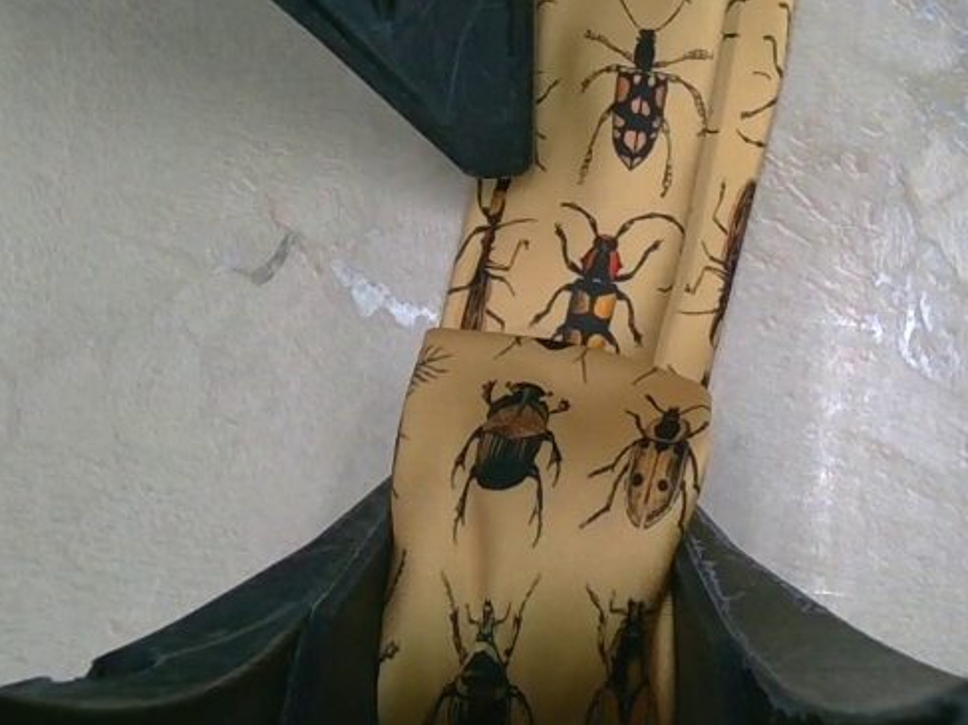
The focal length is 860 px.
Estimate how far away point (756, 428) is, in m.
0.16
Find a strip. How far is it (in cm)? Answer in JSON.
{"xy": [555, 412], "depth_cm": 12.1}
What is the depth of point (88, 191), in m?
0.16
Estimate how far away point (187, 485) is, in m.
0.16
